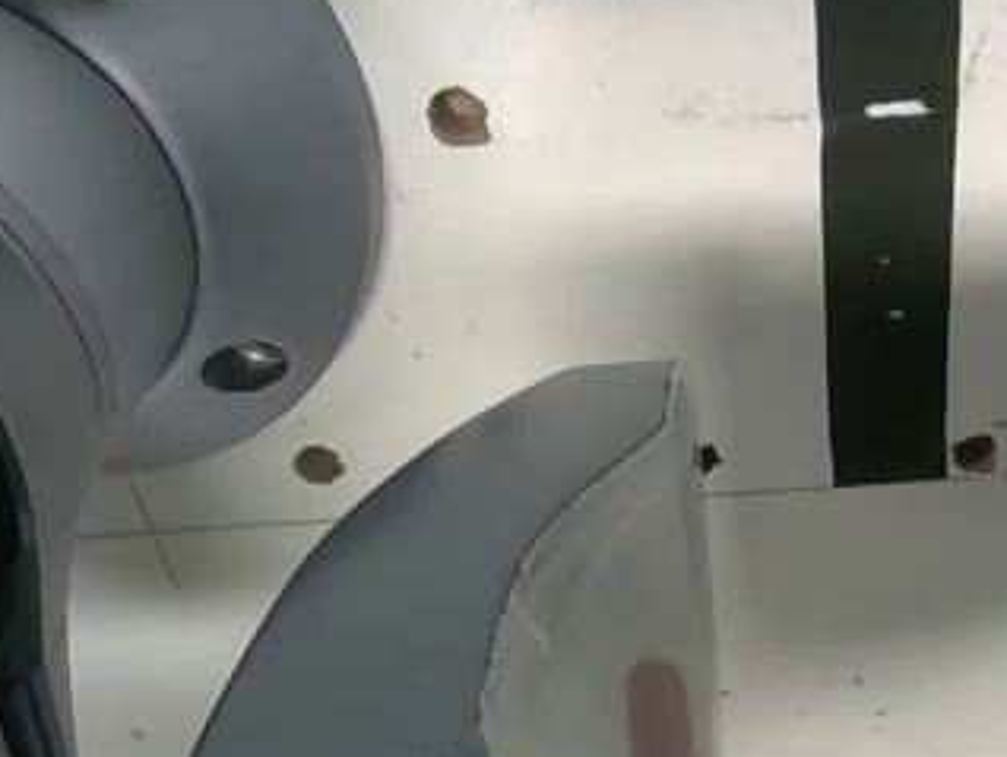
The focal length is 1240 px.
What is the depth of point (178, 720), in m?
0.259
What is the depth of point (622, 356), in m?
0.204
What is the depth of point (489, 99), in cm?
17.8
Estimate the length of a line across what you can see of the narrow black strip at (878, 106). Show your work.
Real size: about 1.9 cm
Opposite edges: (821, 106), (954, 106)
Size in pixels = 954 - 821 = 133 px
